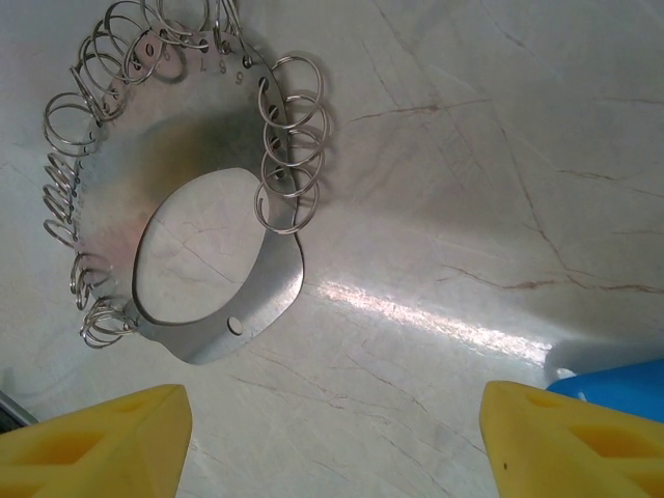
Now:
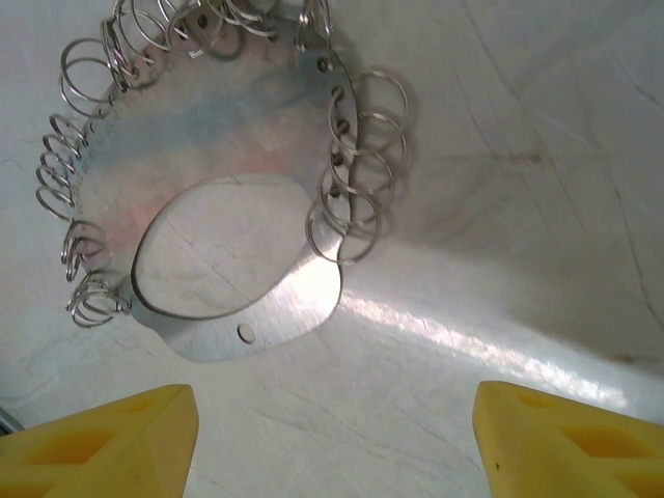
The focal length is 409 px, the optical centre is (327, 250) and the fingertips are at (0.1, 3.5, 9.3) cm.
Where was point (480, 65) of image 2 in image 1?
[378, 33]
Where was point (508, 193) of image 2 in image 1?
[416, 142]
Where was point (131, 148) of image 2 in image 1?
[113, 176]
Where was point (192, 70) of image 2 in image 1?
[149, 93]
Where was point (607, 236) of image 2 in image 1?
[500, 172]
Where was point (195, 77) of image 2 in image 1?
[152, 99]
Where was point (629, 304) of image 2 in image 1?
[526, 234]
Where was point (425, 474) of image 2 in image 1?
[379, 419]
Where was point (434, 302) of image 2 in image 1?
[367, 253]
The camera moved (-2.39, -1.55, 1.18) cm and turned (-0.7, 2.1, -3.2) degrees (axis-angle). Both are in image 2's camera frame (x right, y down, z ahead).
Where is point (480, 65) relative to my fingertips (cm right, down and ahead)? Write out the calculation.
In image 1: (378, 33)
Lens distortion: small
Corrected for the turn = (378, 33) rotated by (0.7, -2.1, 3.2) degrees = (375, 30)
Shift in x = 375 - 480 = -105 px
Pixels from centre = 375 - 327 = 48 px
Depth = (focal length * move right - pixels from centre * move ahead) / shift = (409 * (-2.39) - 48 * 1.18) / (-105) = (-977.51 - 56.64) / (-105) = -1034.15 / (-105) = 9.8 cm
Right of the camera = (x - centre x) * depth / focal length = (480 - 327) * 9.8 / 409 = 3.7 cm
Down from the camera = (y - centre y) * depth / focal length = (65 - 250) * 9.8 / 409 = -4.4 cm
From the fingertips = (right, down, depth) - fingertips = (3.7, -4.4, 9.8) - (0.1, 3.5, 9.3) = (3.6, -7.9, 0.5) cm
Would closing now pinch that exact spot? no
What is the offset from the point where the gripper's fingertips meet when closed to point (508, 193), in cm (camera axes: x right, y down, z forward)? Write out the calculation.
In image 1: (416, 142)
Lens distortion: small
Corrected for the turn = (416, 142) rotated by (0.7, -2.1, 3.2) degrees = (407, 142)
Shift in x = 407 - 508 = -101 px
Pixels from centre = 407 - 327 = 80 px
Depth = (focal length * move right - pixels from centre * move ahead) / shift = (409 * (-2.39) - 80 * 1.18) / (-101) = (-977.51 - 94.4) / (-101) = -1071.91 / (-101) = 10.6 cm
Right of the camera = (x - centre x) * depth / focal length = (508 - 327) * 10.6 / 409 = 4.7 cm
Down from the camera = (y - centre y) * depth / focal length = (193 - 250) * 10.6 / 409 = -1.5 cm
From the fingertips = (right, down, depth) - fingertips = (4.7, -1.5, 10.6) - (0.1, 3.5, 9.3) = (4.6, -5.0, 1.3) cm
Would closing now pinch that exact spot? no
